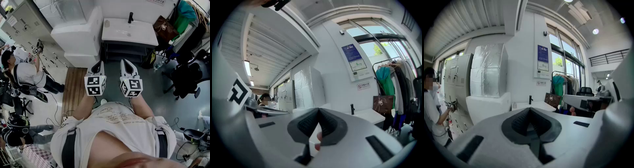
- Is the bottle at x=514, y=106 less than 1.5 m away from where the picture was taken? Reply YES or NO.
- YES
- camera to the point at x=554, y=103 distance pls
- Approx. 1.005 m
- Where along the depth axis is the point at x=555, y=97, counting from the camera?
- Approx. 1.035 m
